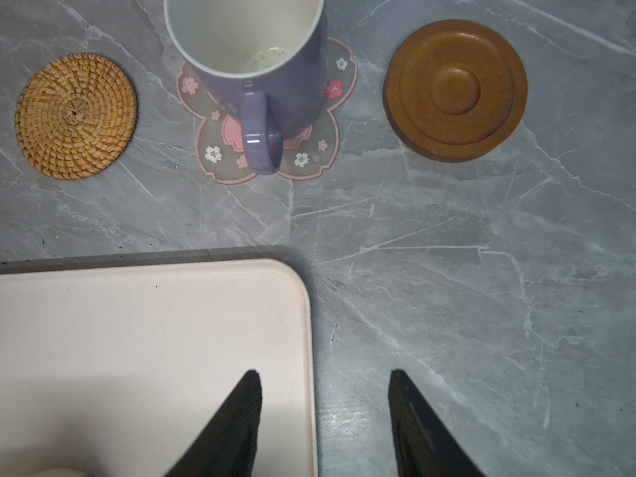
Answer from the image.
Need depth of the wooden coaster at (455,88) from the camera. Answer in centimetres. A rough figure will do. about 21 centimetres
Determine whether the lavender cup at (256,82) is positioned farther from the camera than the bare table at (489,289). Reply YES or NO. NO
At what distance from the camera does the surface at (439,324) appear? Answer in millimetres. about 203 millimetres
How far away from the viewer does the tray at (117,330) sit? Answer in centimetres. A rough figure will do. about 22 centimetres
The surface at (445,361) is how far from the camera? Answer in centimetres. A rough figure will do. about 20 centimetres
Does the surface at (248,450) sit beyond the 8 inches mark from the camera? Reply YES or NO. NO
